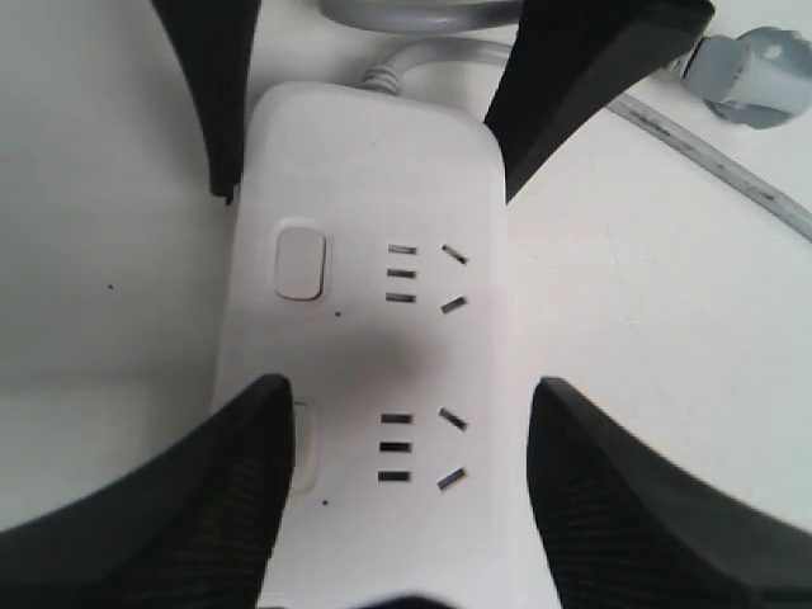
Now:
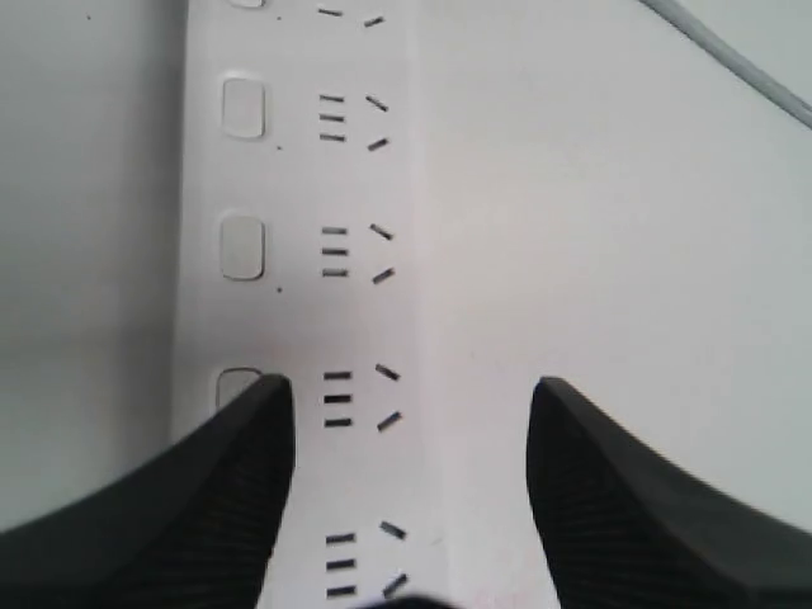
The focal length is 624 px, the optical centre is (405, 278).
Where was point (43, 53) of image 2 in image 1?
[57, 336]
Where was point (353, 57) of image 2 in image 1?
[432, 354]
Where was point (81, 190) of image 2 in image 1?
hidden
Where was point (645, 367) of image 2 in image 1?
out of view
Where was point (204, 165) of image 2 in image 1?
hidden
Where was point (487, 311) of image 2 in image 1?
out of view
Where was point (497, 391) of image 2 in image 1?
out of view
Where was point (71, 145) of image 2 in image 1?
[79, 457]
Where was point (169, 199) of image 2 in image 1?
hidden
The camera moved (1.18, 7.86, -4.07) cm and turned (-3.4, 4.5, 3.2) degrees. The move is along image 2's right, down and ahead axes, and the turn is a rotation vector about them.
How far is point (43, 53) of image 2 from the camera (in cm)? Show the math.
Match in image 1: (57, 336)
Lens distortion: small
Corrected for the turn = (57, 336) rotated by (3.4, -4.5, -3.2) degrees = (-5, 322)
Shift in y = 322 - 53 = 269 px
Pixels from centre = 322 - 278 = 44 px
Depth = (focal length * move down - pixels from centre * move ahead) / shift = (624 * 7.86 - 44 * (-4.07)) / 269 = (4904.64 - (-179.08)) / 269 = 5083.72 / 269 = 18.9 cm
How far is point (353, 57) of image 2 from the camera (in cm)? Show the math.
Match in image 1: (432, 354)
Lens distortion: small
Corrected for the turn = (432, 354) rotated by (3.4, -4.5, -3.2) degrees = (386, 316)
Shift in y = 316 - 57 = 259 px
Pixels from centre = 316 - 278 = 38 px
Depth = (focal length * move down - pixels from centre * move ahead) / shift = (624 * 7.86 - 38 * (-4.07)) / 259 = (4904.64 - (-154.66)) / 259 = 5059.3 / 259 = 19.5 cm
